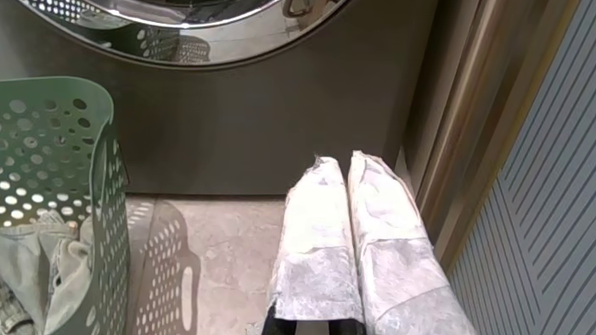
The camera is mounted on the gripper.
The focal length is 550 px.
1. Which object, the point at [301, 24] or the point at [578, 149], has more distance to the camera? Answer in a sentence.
Of the point at [301, 24] and the point at [578, 149], the one with the larger depth is the point at [301, 24].
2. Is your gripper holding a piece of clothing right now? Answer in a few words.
No, it's holding nothing.
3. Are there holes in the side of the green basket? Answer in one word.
Yes
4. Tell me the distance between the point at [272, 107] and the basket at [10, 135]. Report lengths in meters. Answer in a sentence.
The actual distance between the point at [272, 107] and the basket at [10, 135] is close to 0.349 metres.
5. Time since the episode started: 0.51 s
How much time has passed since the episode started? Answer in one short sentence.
0.51 s have passed since the episode started.
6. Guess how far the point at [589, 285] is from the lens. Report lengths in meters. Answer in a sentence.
As far as I can tell, the point at [589, 285] is 0.362 metres from the camera.
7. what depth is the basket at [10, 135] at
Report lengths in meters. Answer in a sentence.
The distance from the camera to the basket at [10, 135] comes out to 0.724 metres.
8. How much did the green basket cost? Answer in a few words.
Can't tell from the photo.
